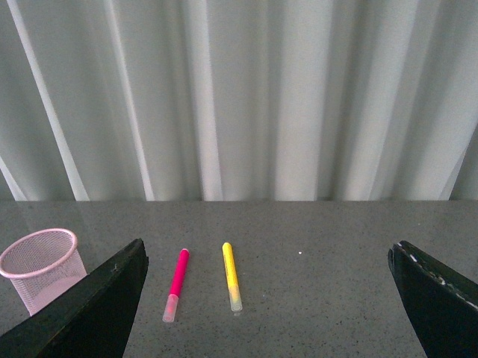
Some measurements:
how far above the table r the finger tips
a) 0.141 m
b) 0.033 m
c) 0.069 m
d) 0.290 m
d
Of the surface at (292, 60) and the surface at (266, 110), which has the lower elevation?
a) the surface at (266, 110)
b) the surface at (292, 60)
a
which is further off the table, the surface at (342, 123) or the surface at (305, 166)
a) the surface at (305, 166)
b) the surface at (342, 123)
b
